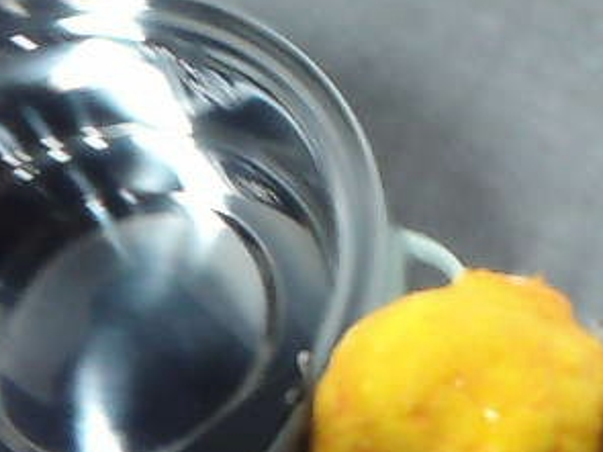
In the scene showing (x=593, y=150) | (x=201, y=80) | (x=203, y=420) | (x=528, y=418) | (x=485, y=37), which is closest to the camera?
(x=528, y=418)

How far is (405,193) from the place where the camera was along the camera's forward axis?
0.486 metres

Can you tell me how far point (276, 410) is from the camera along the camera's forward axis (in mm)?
111

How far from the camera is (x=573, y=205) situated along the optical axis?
0.471m

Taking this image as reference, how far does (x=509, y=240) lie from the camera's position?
468 millimetres

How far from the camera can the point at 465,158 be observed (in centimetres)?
48.9

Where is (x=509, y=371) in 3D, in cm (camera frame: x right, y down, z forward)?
(2.4, 1.7, 10.6)

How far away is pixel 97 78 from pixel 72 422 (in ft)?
0.493

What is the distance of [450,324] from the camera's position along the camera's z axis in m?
0.112

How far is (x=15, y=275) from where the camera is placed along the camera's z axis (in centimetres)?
45.3

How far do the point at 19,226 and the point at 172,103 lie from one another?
0.327 feet

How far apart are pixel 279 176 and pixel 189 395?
10.8cm

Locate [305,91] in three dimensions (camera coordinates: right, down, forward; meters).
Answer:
(0.002, -0.052, 0.356)

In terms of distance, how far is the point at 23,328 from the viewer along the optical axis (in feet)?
1.474

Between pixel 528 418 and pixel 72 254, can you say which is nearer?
pixel 528 418

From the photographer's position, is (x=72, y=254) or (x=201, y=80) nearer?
(x=201, y=80)

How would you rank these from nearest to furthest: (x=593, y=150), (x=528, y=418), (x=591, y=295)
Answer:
(x=528, y=418) < (x=591, y=295) < (x=593, y=150)

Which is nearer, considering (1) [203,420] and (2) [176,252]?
(1) [203,420]

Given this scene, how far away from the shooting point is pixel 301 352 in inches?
16.45

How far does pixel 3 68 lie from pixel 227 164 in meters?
0.096

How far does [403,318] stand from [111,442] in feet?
1.089

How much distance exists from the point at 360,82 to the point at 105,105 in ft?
0.523

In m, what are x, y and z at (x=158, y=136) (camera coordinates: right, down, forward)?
(-0.061, -0.040, 0.418)
